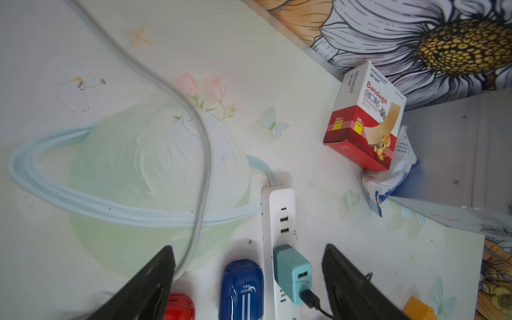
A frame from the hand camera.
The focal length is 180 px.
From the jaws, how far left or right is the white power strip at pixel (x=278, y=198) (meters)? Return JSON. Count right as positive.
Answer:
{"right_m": 0.037}
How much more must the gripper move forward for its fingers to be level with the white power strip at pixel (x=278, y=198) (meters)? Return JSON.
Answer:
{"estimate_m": 0.126}
